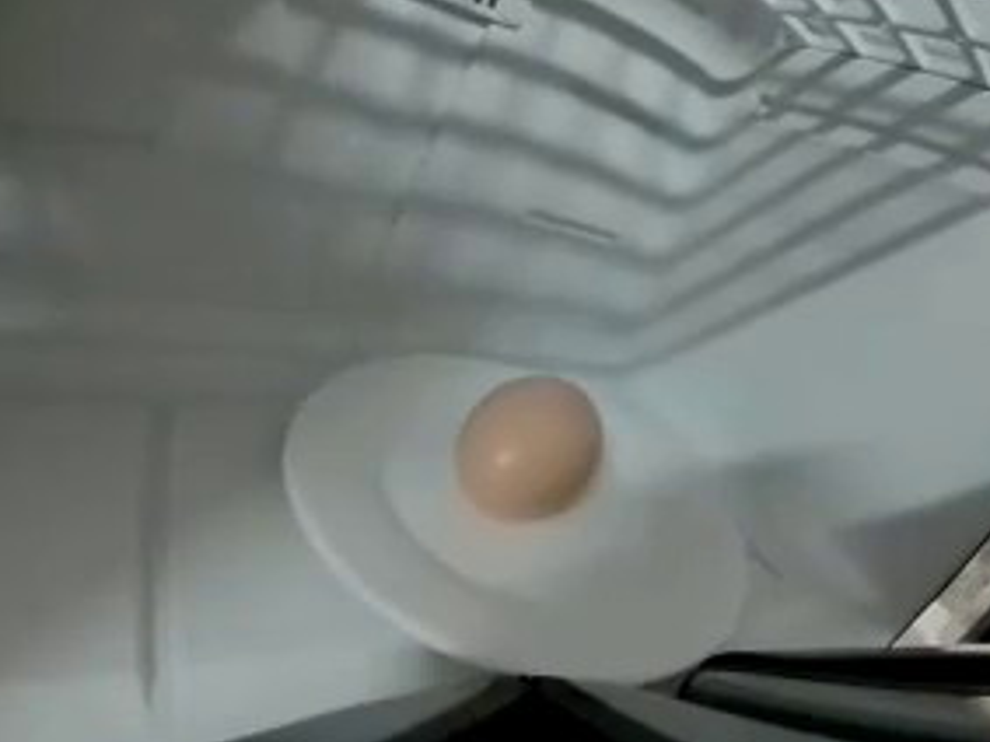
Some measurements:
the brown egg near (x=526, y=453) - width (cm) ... 4
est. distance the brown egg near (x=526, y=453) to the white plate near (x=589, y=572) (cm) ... 4
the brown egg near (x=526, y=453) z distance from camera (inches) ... 5
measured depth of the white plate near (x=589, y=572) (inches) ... 6
